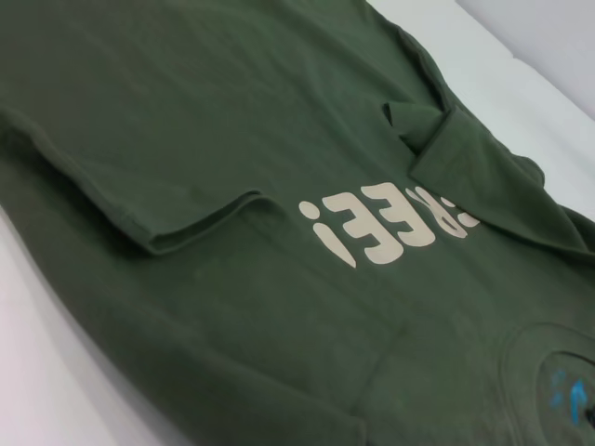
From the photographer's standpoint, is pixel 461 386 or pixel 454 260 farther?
pixel 454 260

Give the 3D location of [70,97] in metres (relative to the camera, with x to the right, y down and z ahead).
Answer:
(-0.113, -0.067, 0.293)

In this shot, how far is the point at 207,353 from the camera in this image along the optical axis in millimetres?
221

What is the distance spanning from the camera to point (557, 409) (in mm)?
305

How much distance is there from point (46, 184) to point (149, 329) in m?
0.077

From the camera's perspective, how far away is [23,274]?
21.3 centimetres

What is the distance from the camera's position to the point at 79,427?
185 millimetres

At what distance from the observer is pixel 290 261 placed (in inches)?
11.16

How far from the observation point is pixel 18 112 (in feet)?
0.781

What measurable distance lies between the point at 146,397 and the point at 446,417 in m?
0.139

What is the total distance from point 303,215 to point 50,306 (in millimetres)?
148

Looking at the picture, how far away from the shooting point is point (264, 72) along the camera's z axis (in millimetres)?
416

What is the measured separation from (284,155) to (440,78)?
271 millimetres

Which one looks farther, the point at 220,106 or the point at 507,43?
the point at 507,43

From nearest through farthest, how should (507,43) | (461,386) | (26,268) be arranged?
(26,268), (461,386), (507,43)

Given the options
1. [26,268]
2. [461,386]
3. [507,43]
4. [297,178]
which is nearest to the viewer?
[26,268]

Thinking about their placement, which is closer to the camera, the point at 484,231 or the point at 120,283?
the point at 120,283

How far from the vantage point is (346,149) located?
1.296ft

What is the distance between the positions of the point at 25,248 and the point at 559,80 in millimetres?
826

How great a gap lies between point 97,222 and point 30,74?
105 millimetres

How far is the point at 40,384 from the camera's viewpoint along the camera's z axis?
7.41 inches

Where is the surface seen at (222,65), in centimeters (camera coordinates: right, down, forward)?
(-4.8, -11.2, 39.5)

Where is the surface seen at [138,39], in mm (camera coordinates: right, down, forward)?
(-97, -120, 364)
